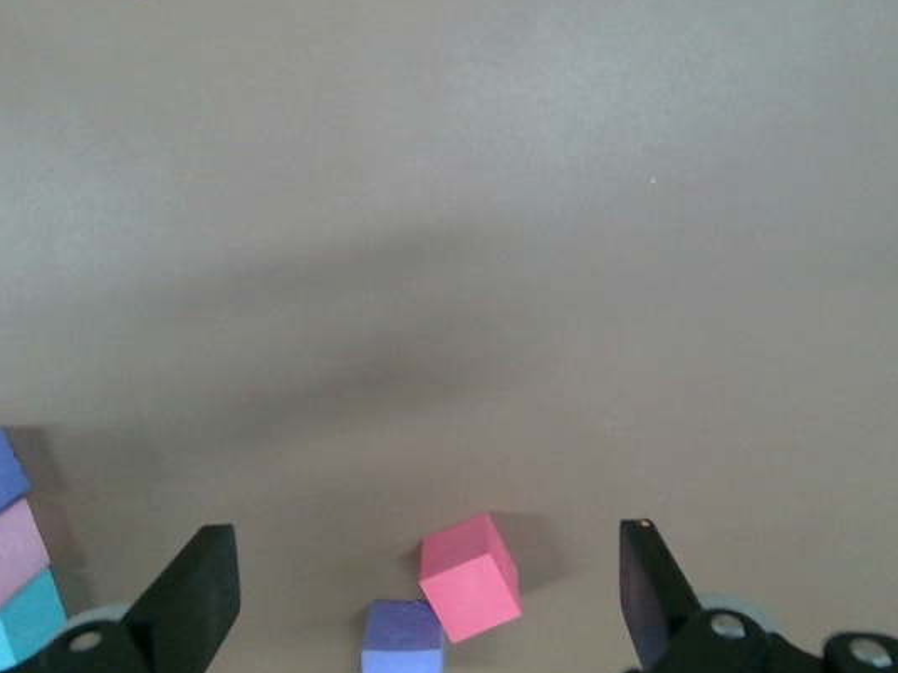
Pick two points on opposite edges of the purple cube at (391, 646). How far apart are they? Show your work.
Actual size: about 6.4 cm
Edges: (363, 646), (443, 646)
Apparent size = 443 - 363 = 80 px
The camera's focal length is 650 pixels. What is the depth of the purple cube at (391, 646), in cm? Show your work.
Depth = focal length * actual size / apparent size = 650 * 6.4 / 80 = 52.0 cm
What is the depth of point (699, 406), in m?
0.516
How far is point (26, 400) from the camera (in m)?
0.530
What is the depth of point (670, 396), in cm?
51.5
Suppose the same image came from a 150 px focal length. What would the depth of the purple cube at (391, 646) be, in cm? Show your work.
Depth = focal length * actual size / apparent size = 150 * 6.4 / 80 = 12.0 cm
